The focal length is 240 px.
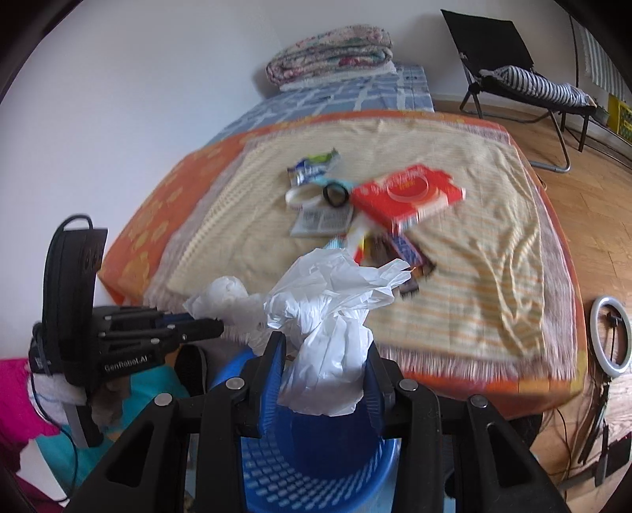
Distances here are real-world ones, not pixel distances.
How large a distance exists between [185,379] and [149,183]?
77.3 centimetres

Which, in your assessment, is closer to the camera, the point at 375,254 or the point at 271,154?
the point at 375,254

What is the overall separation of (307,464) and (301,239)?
0.422 m

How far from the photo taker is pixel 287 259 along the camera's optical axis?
30.5 centimetres

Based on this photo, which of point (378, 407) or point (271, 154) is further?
point (271, 154)

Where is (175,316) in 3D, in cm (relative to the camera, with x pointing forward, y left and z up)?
(19.3, 13.0, -3.8)

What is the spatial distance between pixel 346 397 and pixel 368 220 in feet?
0.689

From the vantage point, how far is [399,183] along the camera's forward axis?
28.3 centimetres

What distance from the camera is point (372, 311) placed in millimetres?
238

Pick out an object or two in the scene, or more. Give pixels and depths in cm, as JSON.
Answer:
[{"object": "striped bedspread", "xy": [454, 253], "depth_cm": 24.3}, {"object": "blue perforated plastic basket", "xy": [316, 466], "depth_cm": 36.6}]

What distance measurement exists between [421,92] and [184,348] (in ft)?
3.856

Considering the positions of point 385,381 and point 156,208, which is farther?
point 156,208

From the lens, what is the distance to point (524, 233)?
0.230 metres

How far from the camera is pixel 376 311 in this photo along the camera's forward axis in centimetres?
23.7

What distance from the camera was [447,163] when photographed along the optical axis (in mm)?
333

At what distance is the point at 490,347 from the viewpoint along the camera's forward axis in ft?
0.595

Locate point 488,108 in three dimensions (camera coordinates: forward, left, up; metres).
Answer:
(1.089, -1.214, 1.185)

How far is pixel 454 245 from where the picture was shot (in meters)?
0.248
